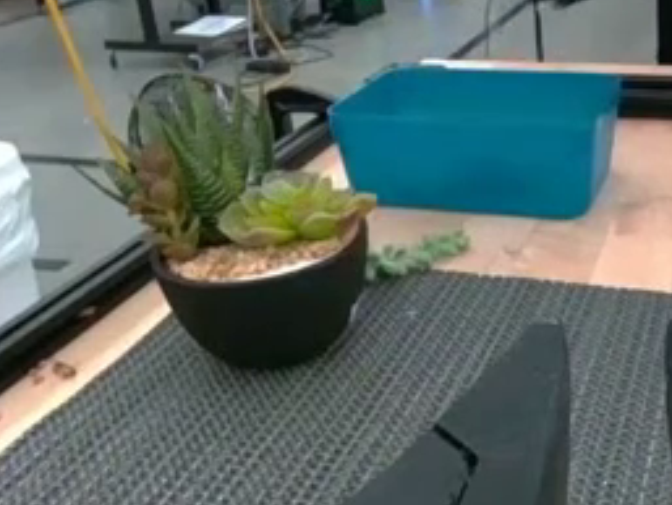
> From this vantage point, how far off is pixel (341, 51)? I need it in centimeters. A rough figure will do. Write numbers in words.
four hundred six centimetres
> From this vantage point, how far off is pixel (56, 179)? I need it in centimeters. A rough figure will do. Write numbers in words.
three hundred twenty-nine centimetres
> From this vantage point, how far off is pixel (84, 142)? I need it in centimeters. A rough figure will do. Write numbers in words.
three hundred forty-six centimetres
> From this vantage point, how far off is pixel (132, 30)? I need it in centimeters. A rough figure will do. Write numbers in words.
four hundred fifty-six centimetres
